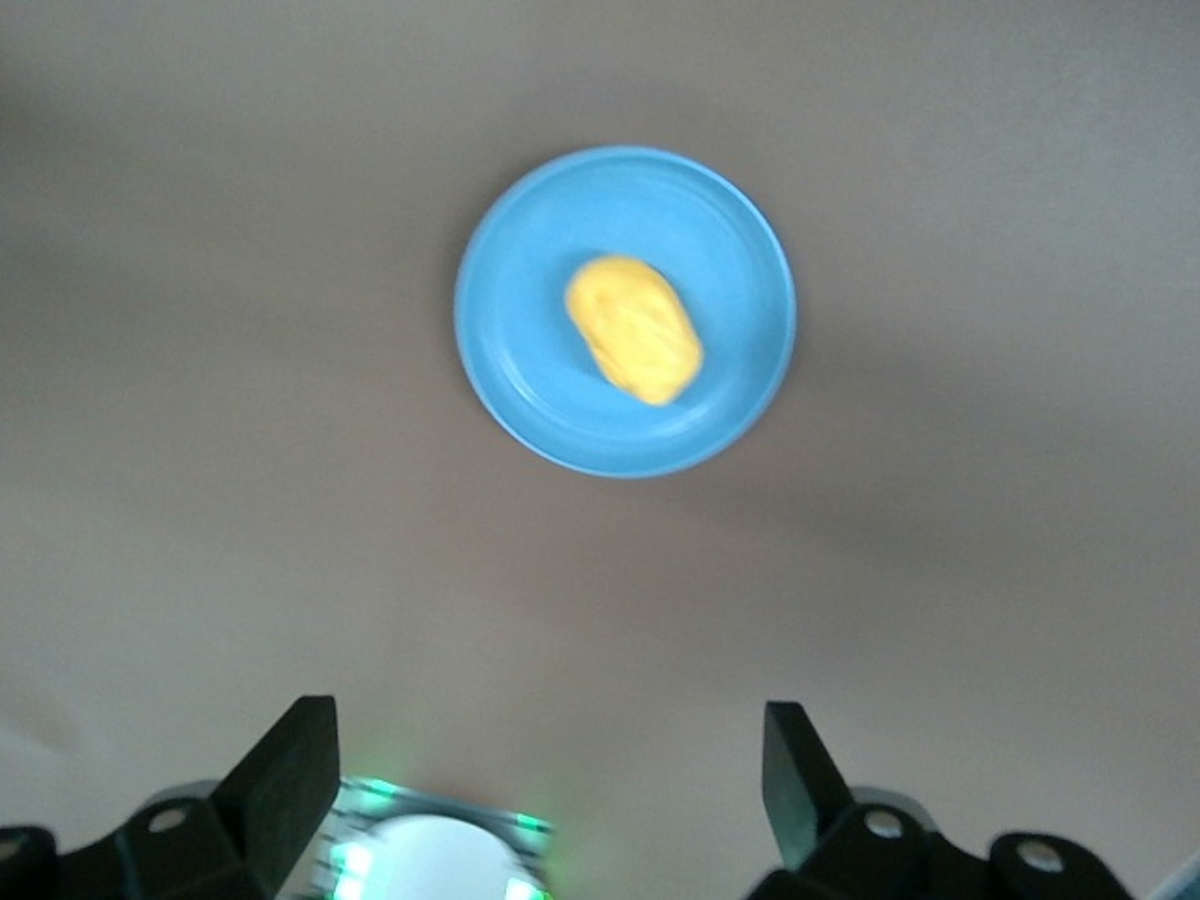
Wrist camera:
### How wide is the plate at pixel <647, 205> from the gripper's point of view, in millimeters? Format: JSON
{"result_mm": 199}

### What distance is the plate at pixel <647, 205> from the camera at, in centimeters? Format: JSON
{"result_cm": 41.4}

